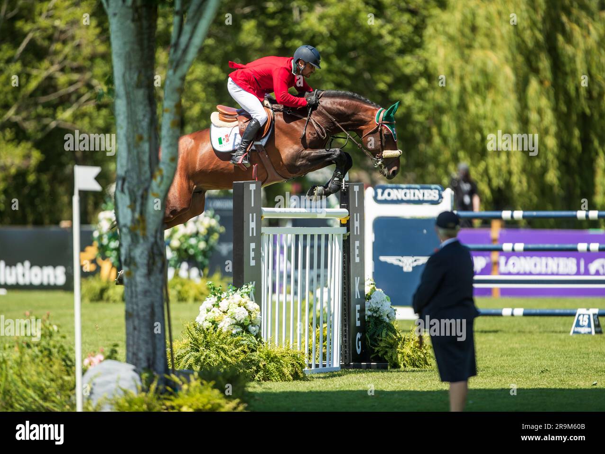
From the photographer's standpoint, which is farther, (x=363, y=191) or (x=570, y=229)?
(x=570, y=229)

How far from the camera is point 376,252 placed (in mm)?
24111

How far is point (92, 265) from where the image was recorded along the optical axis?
35651 mm

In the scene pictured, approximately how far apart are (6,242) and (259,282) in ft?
75.6

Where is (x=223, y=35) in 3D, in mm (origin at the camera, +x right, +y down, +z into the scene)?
(-2495, -6063, 52809)

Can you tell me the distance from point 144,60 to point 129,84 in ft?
0.58

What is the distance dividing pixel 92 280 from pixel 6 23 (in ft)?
67.9

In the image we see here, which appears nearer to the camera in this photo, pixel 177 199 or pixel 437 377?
pixel 437 377

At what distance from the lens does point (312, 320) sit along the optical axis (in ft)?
51.0

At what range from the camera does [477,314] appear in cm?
1048

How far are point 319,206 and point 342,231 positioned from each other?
12396 millimetres

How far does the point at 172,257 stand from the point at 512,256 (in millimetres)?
6742

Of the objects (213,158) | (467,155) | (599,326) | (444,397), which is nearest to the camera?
(444,397)

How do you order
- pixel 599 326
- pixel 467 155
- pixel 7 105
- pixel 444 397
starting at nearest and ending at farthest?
pixel 444 397
pixel 599 326
pixel 467 155
pixel 7 105

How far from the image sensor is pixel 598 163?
42135 mm

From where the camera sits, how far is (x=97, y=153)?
211ft

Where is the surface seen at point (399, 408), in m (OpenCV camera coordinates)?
(0.66, 1.24, 11.45)

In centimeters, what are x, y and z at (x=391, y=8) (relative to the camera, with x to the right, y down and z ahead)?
(273, -669, 5107)

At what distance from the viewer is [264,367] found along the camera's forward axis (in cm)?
1381

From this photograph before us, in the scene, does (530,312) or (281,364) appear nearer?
(281,364)

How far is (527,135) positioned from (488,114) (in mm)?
1471

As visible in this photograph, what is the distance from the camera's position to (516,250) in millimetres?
21160
